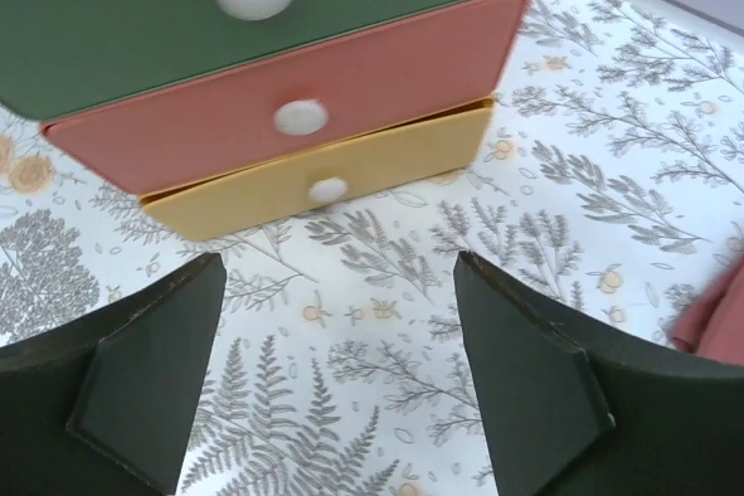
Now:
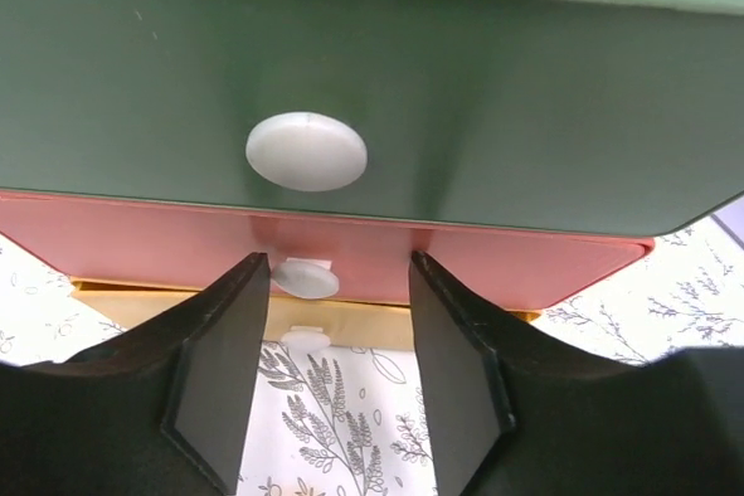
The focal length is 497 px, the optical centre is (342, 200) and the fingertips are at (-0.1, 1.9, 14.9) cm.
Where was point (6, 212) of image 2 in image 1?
[83, 136]
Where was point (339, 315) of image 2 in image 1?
[345, 159]
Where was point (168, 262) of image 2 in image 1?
[198, 149]
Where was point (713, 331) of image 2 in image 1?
[657, 75]
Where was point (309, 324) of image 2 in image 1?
[324, 177]
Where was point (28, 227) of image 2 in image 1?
[100, 148]
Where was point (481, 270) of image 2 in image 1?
[430, 61]
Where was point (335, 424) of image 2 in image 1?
[384, 253]
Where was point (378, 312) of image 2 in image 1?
[375, 143]
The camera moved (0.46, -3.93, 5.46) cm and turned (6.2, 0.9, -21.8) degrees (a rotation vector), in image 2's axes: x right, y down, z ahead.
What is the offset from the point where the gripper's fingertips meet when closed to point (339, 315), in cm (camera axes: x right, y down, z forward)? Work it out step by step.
Match in image 1: (345, 159)
Lens distortion: small
Without the rotation = (345, 159) rotated by (-6.2, -0.9, 21.8) degrees = (342, 214)
Disparity in y = 214 - 315 = -101 px
Pixels from centre = 214 - 200 = 14 px
Depth = (focal length * move down - pixels from centre * move ahead) / disparity = (497 * (-3.93) - 14 * 5.46) / (-101) = (-1953.21 - 76.44) / (-101) = -2029.65 / (-101) = 20.1 cm
Right of the camera = (x - centre x) * depth / focal length = (339 - 342) * 20.1 / 497 = -0.1 cm
Down from the camera = (y - centre y) * depth / focal length = (315 - 200) * 20.1 / 497 = 4.7 cm
From the fingertips = (right, down, depth) - fingertips = (-0.1, 4.7, 20.1) - (-0.1, 1.9, 14.9) = (0.0, 2.8, 5.2) cm
Is that point where the fingertips would close? no
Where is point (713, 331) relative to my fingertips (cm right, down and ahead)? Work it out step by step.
Match in image 1: (657, 75)
Lens distortion: small
Without the rotation = (657, 75) rotated by (-6.2, -0.9, 21.8) degrees = (657, 252)
Disparity in y = 252 - 331 = -79 px
Pixels from centre = 252 - 200 = 52 px
Depth = (focal length * move down - pixels from centre * move ahead) / disparity = (497 * (-3.93) - 52 * 5.46) / (-79) = (-1953.21 - 283.92) / (-79) = -2237.13 / (-79) = 28.3 cm
Right of the camera ≈ 21.5 cm
Down from the camera ≈ 7.6 cm
From the fingertips = (right, down, depth) - fingertips = (21.5, 7.6, 28.3) - (-0.1, 1.9, 14.9) = (21.6, 5.7, 13.4) cm
Is that point where the fingertips would close? no
